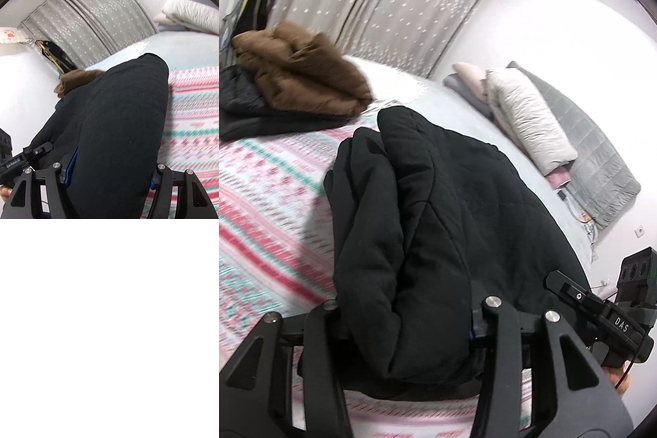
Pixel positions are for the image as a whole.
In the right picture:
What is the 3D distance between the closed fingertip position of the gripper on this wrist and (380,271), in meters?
0.06

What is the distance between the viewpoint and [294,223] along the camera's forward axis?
0.20m

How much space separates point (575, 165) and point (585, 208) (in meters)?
0.37

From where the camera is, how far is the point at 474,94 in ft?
4.65

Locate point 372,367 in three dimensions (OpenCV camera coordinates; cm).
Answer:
(-1.9, 4.9, 5.2)

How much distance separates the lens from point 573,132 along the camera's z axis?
143.1cm

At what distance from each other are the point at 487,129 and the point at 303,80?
1118 mm

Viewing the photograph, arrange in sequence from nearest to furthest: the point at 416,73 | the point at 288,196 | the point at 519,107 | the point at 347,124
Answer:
the point at 288,196
the point at 347,124
the point at 519,107
the point at 416,73

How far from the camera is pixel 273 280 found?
0.491 feet

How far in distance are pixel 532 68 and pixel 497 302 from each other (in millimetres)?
2392

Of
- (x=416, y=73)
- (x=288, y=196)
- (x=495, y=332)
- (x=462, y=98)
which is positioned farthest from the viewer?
(x=416, y=73)

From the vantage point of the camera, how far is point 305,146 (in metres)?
0.28

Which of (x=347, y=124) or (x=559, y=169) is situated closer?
(x=347, y=124)

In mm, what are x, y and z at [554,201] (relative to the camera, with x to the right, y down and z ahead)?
(693, -93, 1080)

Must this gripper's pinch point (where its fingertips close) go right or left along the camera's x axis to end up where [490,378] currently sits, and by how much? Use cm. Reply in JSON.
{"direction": "right", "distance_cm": 3.4}

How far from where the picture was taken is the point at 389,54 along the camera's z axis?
1.70m

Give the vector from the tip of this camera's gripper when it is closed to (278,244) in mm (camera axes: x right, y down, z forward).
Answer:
(-152, -3, 44)

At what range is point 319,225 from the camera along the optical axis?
0.22 meters

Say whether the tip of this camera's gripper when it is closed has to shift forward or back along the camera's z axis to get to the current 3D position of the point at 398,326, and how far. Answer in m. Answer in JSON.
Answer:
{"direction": "back", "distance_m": 0.068}

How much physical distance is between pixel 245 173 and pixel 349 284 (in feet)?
0.88

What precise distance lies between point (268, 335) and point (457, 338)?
68 millimetres

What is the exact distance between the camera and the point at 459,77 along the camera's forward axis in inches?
59.20

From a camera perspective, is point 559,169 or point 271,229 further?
point 559,169

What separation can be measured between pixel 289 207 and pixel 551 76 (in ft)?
7.58

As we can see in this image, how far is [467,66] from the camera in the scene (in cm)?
143.2

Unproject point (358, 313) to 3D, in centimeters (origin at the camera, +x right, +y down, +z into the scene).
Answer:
(-2.5, 3.2, 6.0)

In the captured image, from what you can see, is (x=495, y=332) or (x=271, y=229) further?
(x=271, y=229)
